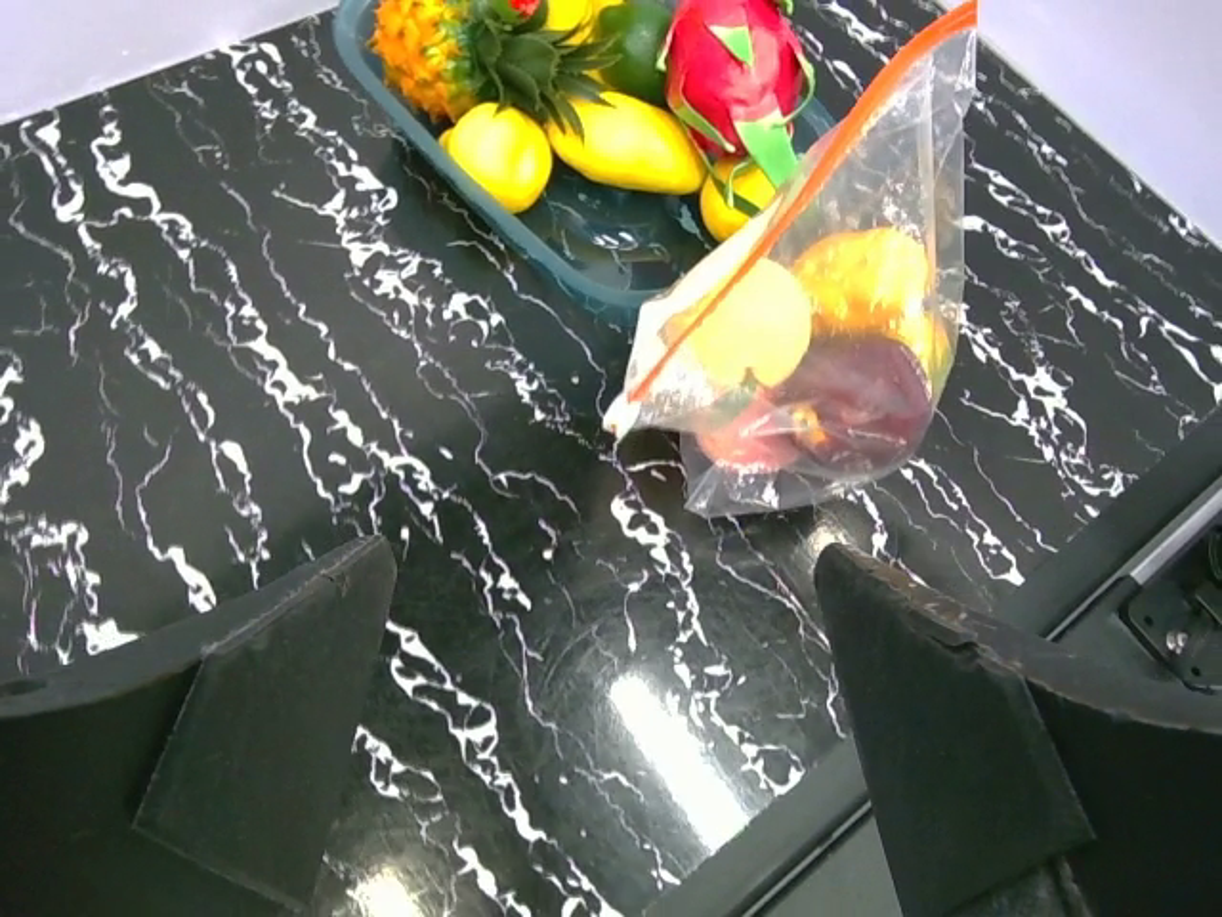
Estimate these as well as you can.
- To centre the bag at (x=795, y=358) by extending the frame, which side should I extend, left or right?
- Right.
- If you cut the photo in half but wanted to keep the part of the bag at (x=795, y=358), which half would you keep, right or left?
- Right.
